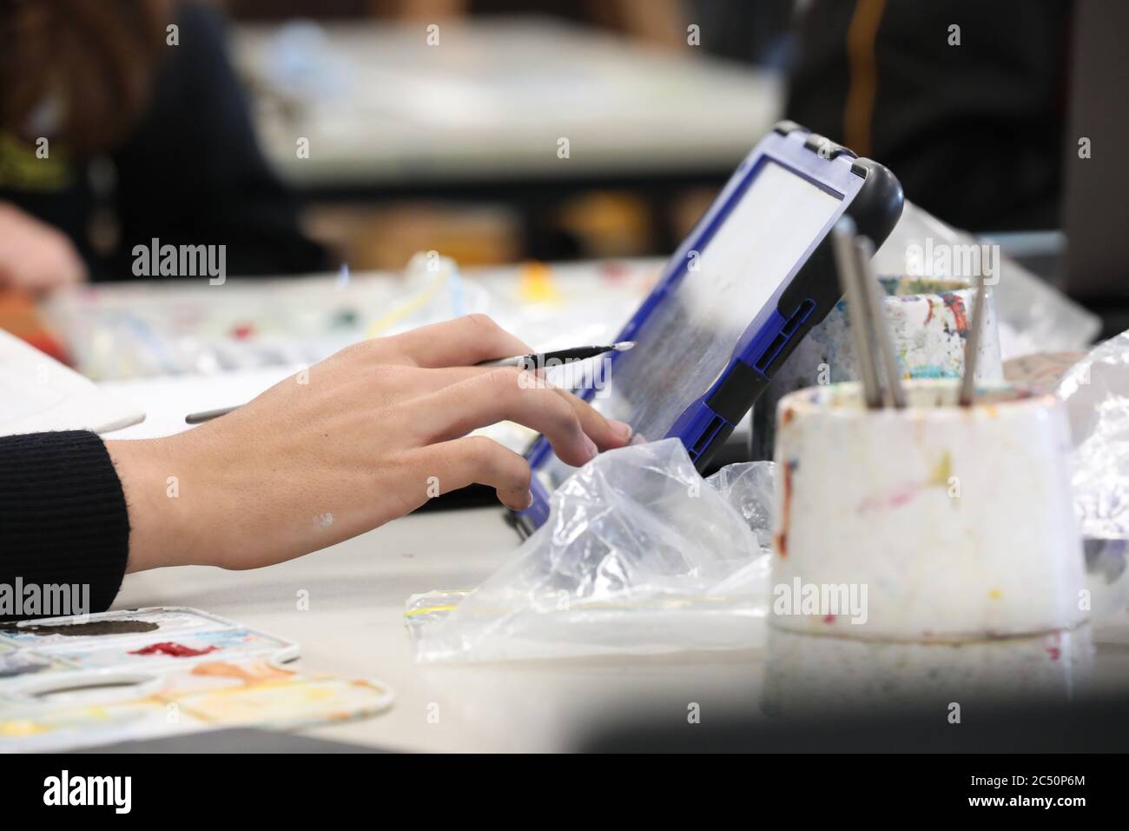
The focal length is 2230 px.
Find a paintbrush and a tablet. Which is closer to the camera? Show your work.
Paintbrush: at (856, 307), depth ≈ 64.8 cm
Tablet: at (733, 299), depth ≈ 88.4 cm
Compare the depths: 64.8 < 88.4
Closer: paintbrush
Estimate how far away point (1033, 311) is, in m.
1.160
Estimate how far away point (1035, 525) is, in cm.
66.8
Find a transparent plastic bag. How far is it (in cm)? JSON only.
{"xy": [619, 568], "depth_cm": 80.3}
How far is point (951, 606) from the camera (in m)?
0.667
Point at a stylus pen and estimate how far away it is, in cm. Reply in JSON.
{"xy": [503, 361], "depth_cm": 90.5}
